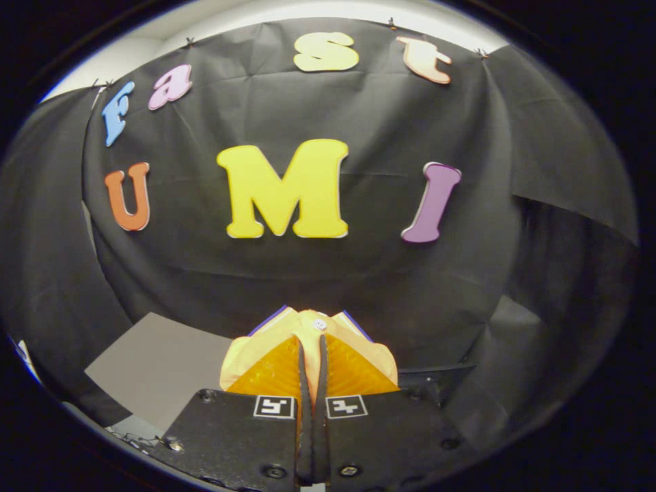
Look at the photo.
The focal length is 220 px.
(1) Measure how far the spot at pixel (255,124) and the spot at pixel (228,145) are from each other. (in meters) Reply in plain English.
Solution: A straight line from the spot at pixel (255,124) to the spot at pixel (228,145) would be 0.103 m long.
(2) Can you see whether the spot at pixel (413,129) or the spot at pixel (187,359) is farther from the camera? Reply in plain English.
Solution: From the camera's viewpoint, the farther of the spot at pixel (413,129) and the spot at pixel (187,359) is the spot at pixel (413,129).
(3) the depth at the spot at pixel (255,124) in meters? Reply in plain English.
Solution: From the look of it, the spot at pixel (255,124) is 0.489 m from the camera.
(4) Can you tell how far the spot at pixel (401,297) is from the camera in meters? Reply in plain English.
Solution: Relative to the camera, the spot at pixel (401,297) sits at a depth of 0.743 m.
